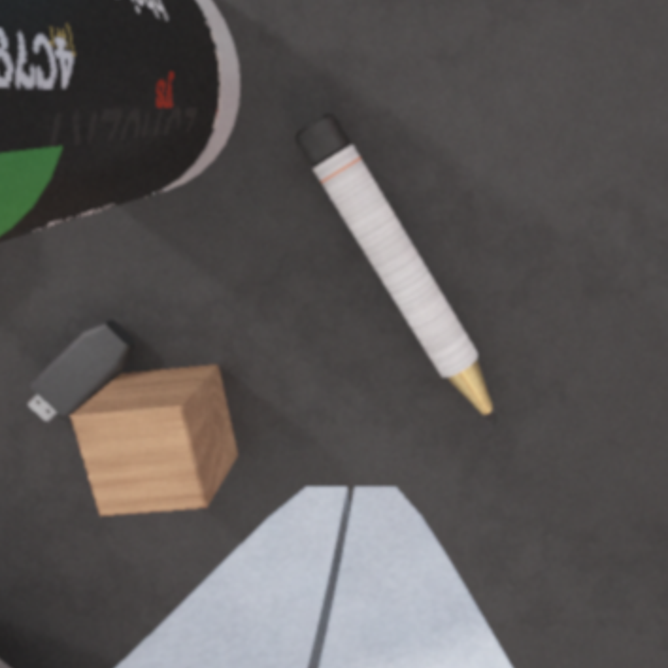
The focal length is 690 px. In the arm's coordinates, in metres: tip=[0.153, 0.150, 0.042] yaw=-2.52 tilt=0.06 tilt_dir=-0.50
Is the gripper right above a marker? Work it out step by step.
Marker: at (393, 257)
Spot straight below the gripper: (403, 301)
Error right in the picture ≈ -0.003 m
Error up in the picture ≈ 0.012 m
Picture right, in the arm's axes = (cos(yaw), sin(yaw)) = (cos(-2.52), sin(-2.52)) = (-0.813, -0.582)
Picture up, in the arm's axes = (-sin(yaw), cos(yaw)) = (0.582, -0.813)
Move = error right * picture right + error up * picture up = -0.003 * (-0.813, -0.582) + 0.012 * (0.582, -0.813) = (0.009, -0.008) m
New position = tip + move = (0.153, 0.150) + (0.009, -0.008) = (0.162, 0.142) m
Distance to move = sqrt(0.009^2 + (-0.008)^2) = 0.012 m
Lined up (within 0.02 m)? 0.012 < 0.02, so yes
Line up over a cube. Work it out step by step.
Cube: at (157, 440)
Spot straight below the gripper: (403, 301)
Error right in the picture ≈ -0.062 m
Error up in the picture ≈ -0.032 m
Picture right, in the arm's axes = (cos(yaw), sin(yaw)) = (cos(-2.52), sin(-2.52)) = (-0.813, -0.582)
Picture up, in the arm's axes = (-sin(yaw), cos(yaw)) = (0.582, -0.813)
Move = error right * picture right + error up * picture up = -0.062 * (-0.813, -0.582) + (-0.032) * (0.582, -0.813) = (0.032, 0.062) m
New position = tip + move = (0.153, 0.150) + (0.032, 0.062) = (0.185, 0.212) m
Distance to move = sqrt(0.032^2 + 0.062^2) = 0.070 m
Lined up already (within 0.02 m)? 0.070 >= 0.02, so no
